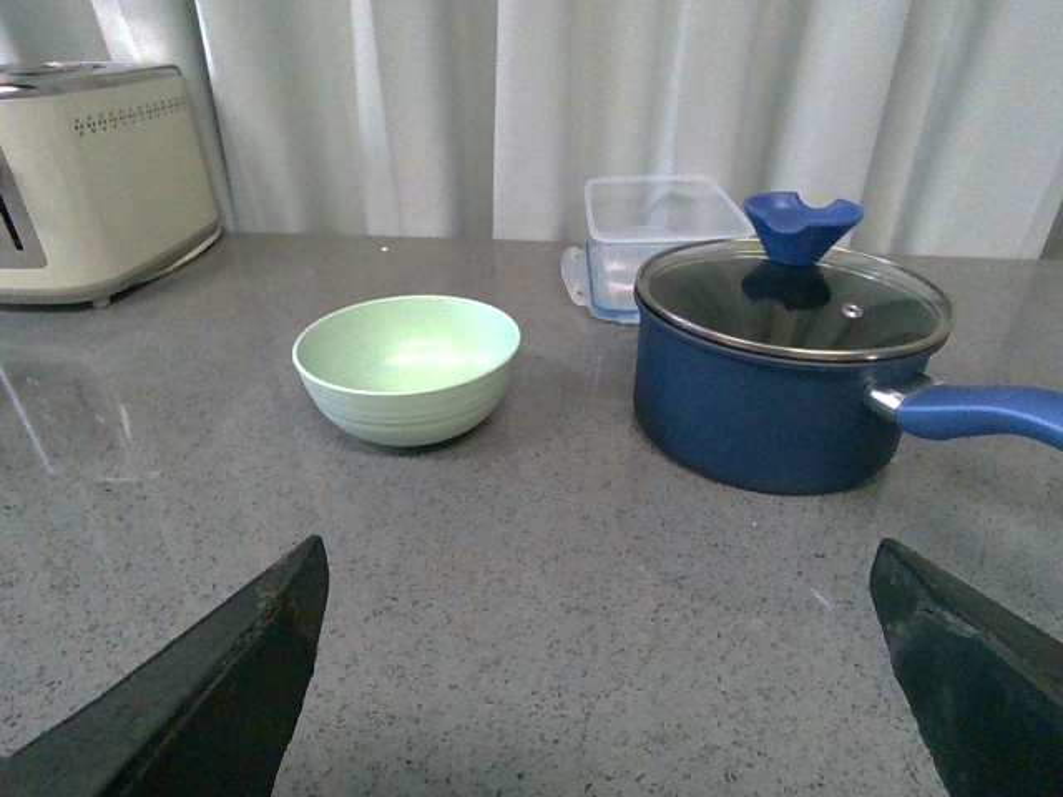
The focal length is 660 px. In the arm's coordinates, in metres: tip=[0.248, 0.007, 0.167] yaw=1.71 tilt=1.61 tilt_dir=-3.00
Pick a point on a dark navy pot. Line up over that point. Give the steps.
Dark navy pot: pixel (763, 409)
Going straight down, the gripper lands: below the picture
Error right in the picture ≈ 0.099 m
Error up in the picture ≈ 0.204 m
Picture right, in the arm's axes = (cos(yaw), sin(yaw)) = (cos(1.71), sin(1.71)) = (-0.139, 0.990)
Picture up, in the arm's axes = (-sin(yaw), cos(yaw)) = (-0.990, -0.139)
Move = error right × picture right + error up × picture up = 0.099 × (-0.139, 0.990) + 0.204 × (-0.990, -0.139) = (-0.216, 0.070) m
New position = tip + move = (0.248, 0.007) + (-0.216, 0.070) = (0.032, 0.077) m
Distance to move = √((-0.216)² + 0.070²) = 0.227 m
Already lined up (within 0.02 m)? 0.227 ≥ 0.02, so no
